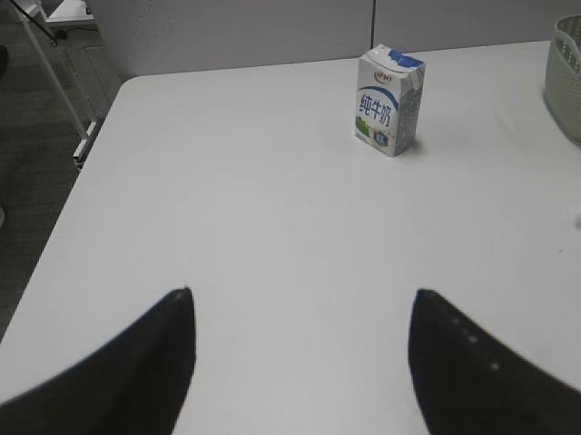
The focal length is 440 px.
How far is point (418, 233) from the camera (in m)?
0.45
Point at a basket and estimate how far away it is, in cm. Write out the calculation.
Position in the image: (564, 65)
Edges: (563, 18), (563, 129)
Size in the image = 129 - 18 = 111 px
Physical size ≈ 13.1 cm
Depth = focal length * physical size / size in the image = 440 * 13.1 / 111 = 51.9 cm
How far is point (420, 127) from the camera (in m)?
0.57
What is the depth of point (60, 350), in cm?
37.1
